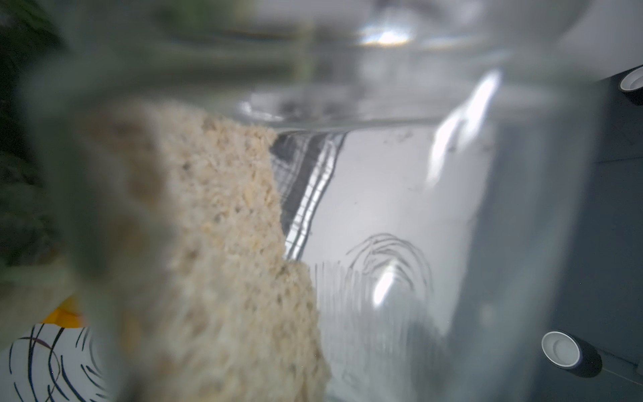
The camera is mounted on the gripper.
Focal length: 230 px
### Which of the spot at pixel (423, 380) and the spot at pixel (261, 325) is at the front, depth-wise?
the spot at pixel (261, 325)

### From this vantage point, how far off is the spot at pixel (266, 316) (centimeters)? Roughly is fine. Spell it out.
ten centimetres

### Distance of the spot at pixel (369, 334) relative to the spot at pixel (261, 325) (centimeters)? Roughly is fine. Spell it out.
four centimetres

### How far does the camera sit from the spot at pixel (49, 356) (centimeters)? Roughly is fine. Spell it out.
thirty-five centimetres

